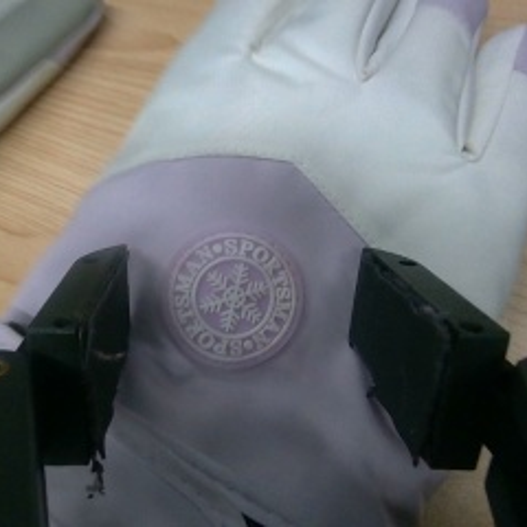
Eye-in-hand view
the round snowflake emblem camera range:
94 mm
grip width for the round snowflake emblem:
25 mm
